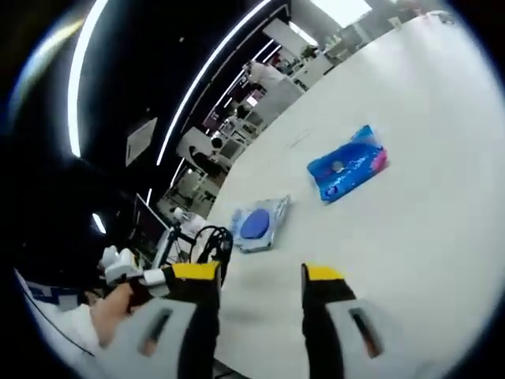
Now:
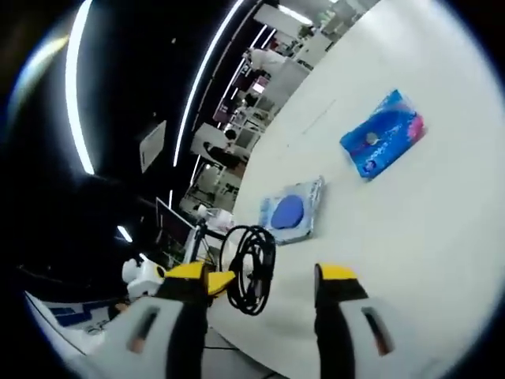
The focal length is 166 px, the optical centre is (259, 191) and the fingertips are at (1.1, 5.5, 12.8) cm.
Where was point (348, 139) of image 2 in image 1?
[314, 165]
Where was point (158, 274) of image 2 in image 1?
[134, 262]
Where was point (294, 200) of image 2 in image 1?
[262, 214]
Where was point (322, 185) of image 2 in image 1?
[287, 203]
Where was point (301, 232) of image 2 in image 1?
[264, 243]
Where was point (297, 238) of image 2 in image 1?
[259, 247]
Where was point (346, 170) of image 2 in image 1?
[311, 192]
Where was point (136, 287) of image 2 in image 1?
[115, 270]
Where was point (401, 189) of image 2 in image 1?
[355, 214]
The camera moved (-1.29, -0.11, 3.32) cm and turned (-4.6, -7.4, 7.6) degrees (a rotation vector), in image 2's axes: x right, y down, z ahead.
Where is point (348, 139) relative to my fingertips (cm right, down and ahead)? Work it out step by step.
In image 1: (314, 165)
Lens distortion: too large to triangulate
Depth by eye ≈ 20.3 cm
Right of the camera ≈ 12.6 cm
Down from the camera ≈ -7.5 cm
From the fingertips = (right, down, depth) - fingertips = (12.6, -7.5, 20.3) - (1.1, 5.5, 12.8) = (11.5, -13.0, 7.5) cm
Would the fingertips close on that exact spot? no
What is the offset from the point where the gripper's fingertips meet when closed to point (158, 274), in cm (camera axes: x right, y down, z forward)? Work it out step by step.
In image 1: (134, 262)
Lens distortion: too large to triangulate
Depth by eye ≈ 20.6 cm
Right of the camera ≈ -16.4 cm
Down from the camera ≈ 13.3 cm
From the fingertips = (right, down, depth) - fingertips = (-16.4, 13.3, 20.6) - (1.1, 5.5, 12.8) = (-17.5, 7.8, 7.8) cm
Would the fingertips close on that exact spot? no
